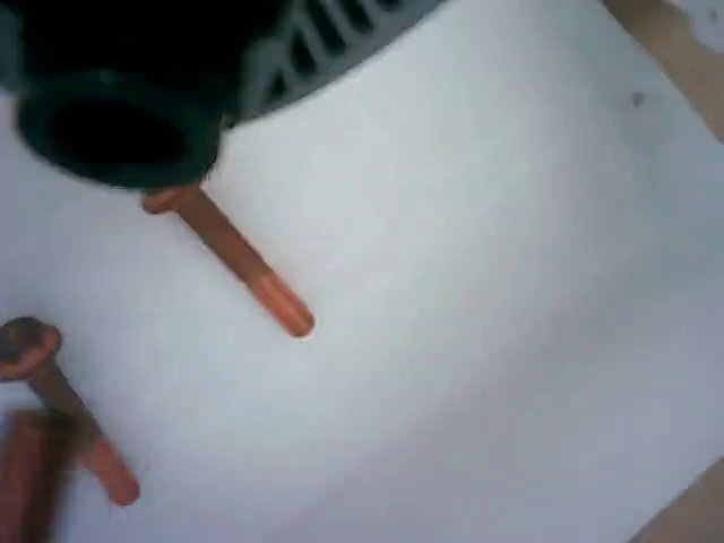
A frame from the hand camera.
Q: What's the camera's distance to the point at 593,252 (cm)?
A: 25.7 centimetres
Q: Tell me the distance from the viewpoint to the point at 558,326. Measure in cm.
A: 25.7 centimetres
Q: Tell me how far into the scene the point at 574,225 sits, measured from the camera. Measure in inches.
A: 10.0 inches
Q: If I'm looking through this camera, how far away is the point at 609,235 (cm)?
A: 25.6 centimetres
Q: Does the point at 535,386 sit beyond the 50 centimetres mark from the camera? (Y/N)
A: N
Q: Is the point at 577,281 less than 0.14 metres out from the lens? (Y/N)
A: N
